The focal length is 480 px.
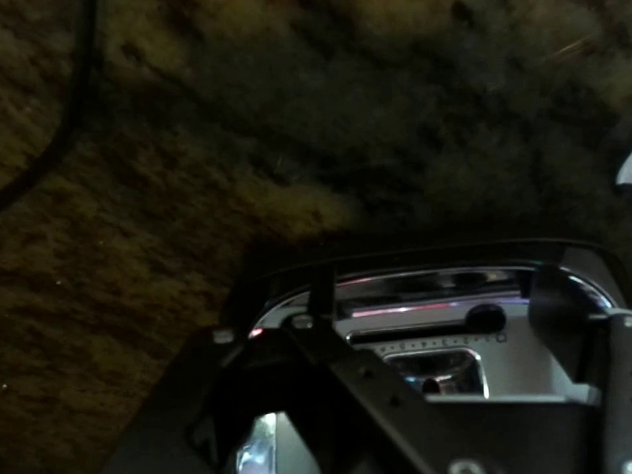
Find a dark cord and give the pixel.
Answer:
(66, 131)

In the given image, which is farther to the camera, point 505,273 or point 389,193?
point 389,193

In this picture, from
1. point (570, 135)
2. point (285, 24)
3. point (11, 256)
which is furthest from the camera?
point (11, 256)

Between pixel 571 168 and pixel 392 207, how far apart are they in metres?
0.072

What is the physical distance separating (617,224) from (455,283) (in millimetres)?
86

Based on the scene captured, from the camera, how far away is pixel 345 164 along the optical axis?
7.53 inches

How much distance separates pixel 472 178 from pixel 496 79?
0.136ft

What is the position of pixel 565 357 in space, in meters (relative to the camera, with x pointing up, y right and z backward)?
(-0.035, 0.072, -0.136)

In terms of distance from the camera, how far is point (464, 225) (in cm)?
20.9

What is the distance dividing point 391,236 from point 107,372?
0.196 metres

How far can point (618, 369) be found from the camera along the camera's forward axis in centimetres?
9.3

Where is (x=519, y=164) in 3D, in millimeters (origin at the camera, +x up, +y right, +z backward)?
(29, 81, -188)

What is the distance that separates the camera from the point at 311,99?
0.174 meters

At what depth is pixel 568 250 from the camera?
0.606 feet

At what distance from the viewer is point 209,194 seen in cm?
20.4

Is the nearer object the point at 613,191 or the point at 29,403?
the point at 613,191

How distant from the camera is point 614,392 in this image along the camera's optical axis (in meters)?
0.087

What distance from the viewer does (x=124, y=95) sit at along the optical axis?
17.6 centimetres

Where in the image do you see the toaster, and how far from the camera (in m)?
(510, 361), 0.172 m
